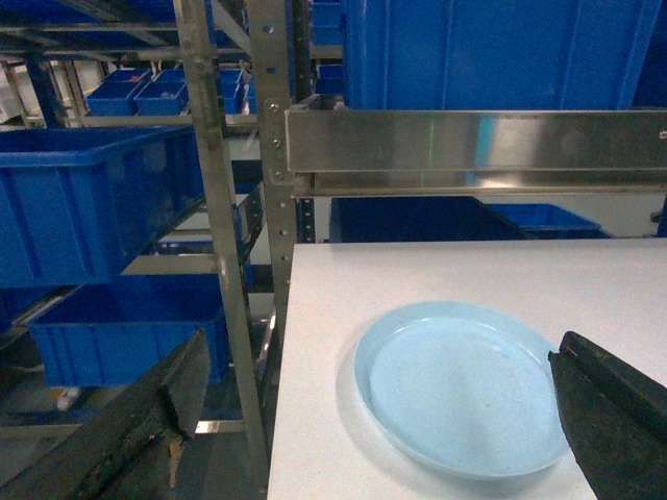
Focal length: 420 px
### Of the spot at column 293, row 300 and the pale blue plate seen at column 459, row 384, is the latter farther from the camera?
No

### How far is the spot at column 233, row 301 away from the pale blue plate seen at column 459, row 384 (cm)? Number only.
48.4

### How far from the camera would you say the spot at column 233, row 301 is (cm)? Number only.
74.2

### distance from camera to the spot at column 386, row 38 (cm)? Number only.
44.8

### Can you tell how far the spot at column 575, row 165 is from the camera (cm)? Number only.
50.3

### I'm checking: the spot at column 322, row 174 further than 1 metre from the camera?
No

